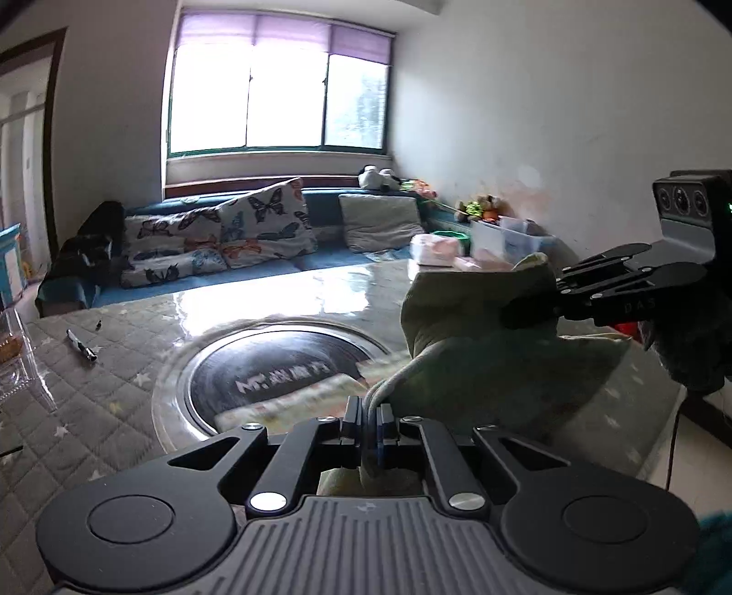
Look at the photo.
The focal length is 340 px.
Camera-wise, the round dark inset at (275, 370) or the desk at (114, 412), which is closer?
It's the desk.
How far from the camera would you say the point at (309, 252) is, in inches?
Roughly 80.6 in.
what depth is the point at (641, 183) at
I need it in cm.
That's 125.1 cm.
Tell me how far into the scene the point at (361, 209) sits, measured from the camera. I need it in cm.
Maybe 222.2 cm.
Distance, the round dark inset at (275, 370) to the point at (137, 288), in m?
They're about 1.458 m apart.
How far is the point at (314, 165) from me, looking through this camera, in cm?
The camera is 273.2 cm from the point at (314, 165).
